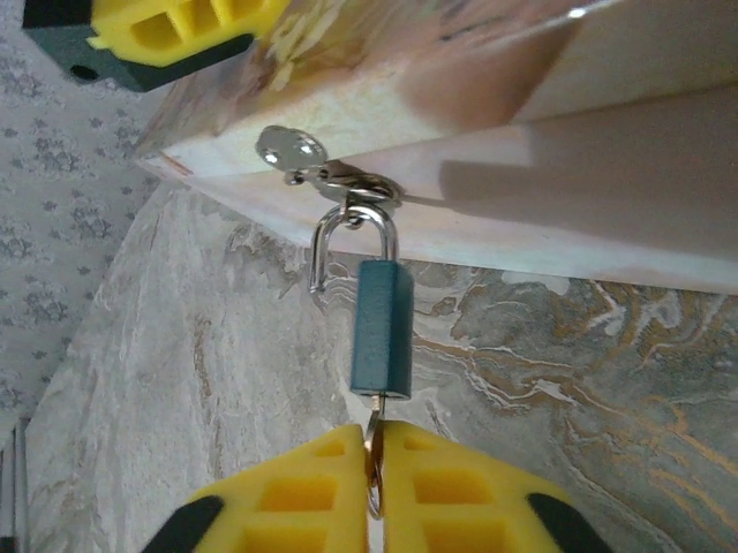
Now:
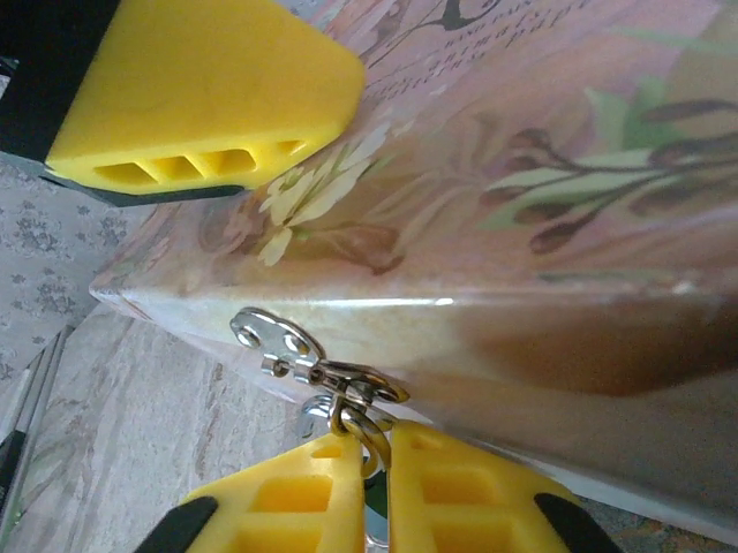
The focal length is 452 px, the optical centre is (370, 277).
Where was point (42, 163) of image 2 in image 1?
moved
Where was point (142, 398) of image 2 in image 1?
[134, 446]
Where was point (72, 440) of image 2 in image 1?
[70, 518]
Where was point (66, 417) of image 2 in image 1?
[55, 501]
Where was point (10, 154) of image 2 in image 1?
moved
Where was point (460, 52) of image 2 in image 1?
out of view
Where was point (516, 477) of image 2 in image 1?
on the gripper
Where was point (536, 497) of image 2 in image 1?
on the gripper
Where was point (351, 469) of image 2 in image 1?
moved
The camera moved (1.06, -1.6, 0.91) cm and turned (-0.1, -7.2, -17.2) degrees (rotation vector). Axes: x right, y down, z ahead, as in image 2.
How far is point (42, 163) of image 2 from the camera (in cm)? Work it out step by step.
Same point in image 1: it moved, so can't triangulate
Depth: about 8.7 cm
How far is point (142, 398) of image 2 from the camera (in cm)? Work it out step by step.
Same point in image 1: (134, 446)
Lens distortion: small
With the camera's turn undone = (134, 446) rotated by (0.1, 7.2, 17.2) degrees = (166, 371)
Shift in y = 371 - 398 = -27 px
Pixels from centre = 371 - 277 = 94 px
Depth = (focal length * move down - pixels from centre * move ahead) / shift = (452 * (-1.6) - 94 * 0.91) / (-27) = (-723.2 - 85.54) / (-27) = -808.74 / (-27) = 30.0 cm
